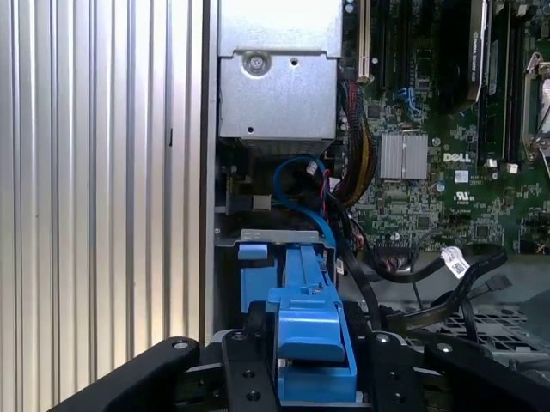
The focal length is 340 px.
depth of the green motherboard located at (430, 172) Maybe 324 mm.
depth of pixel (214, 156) Maybe 179 mm.
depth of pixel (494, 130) Maybe 301 mm.
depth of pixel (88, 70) Maybe 347 mm.
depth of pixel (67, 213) Maybe 352 mm.
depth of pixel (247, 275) Maybe 193 mm.
